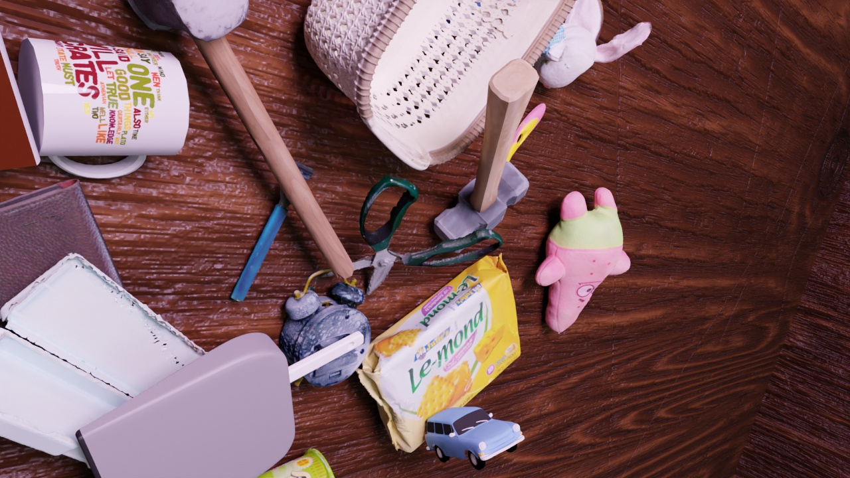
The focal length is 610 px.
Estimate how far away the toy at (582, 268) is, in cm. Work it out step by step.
Opposite edges: (568, 193), (567, 328)
Actual span across the line of sight ~ 20.1 cm
Span in pixels = sqrt((568 - 567)**2 + (328 - 193)**2) = 135 px
Distance = focal length * actual span / span in pixels = 610 * 20.1 / 135 = 90.8 cm
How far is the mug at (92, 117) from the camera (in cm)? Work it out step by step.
Opposite edges: (22, 103), (189, 103)
Actual span across the line of sight ~ 11.8 cm
Span in pixels = 189 - 22 = 167 px
Distance = focal length * actual span / span in pixels = 610 * 11.8 / 167 = 43.1 cm
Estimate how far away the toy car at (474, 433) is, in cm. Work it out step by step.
Opposite edges: (426, 420), (521, 442)
Actual span across the line of sight ~ 11.0 cm
Span in pixels = sqrt((521 - 426)**2 + (442 - 420)**2) = 98 px
Distance = focal length * actual span / span in pixels = 610 * 11.0 / 98 = 68.5 cm
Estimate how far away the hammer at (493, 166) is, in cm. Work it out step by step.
Opposite edges: (524, 60), (452, 239)
Actual span across the line of sight ~ 19.1 cm
Span in pixels = sqrt((524 - 452)**2 + (239 - 60)**2) = 193 px
Distance = focal length * actual span / span in pixels = 610 * 19.1 / 193 = 60.4 cm
